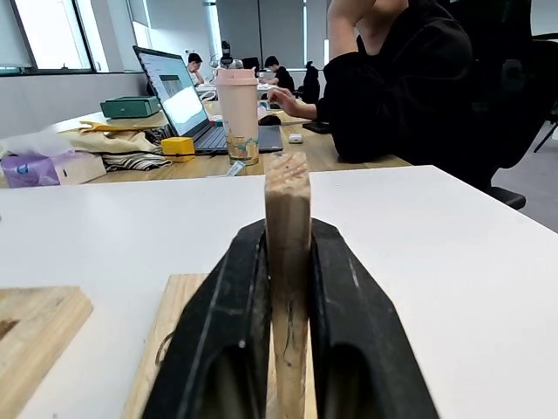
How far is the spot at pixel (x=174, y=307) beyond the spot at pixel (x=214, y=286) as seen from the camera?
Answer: 11.3 cm
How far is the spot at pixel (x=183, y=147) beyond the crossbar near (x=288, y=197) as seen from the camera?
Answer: 52.0 cm
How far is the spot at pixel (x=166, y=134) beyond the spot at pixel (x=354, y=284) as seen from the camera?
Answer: 61.3 cm
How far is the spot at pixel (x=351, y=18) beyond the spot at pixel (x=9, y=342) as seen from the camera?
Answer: 39.6 cm
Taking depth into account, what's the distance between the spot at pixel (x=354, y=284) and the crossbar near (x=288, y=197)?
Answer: 2.7 cm
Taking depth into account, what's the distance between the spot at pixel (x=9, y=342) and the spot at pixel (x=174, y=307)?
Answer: 9.0 cm
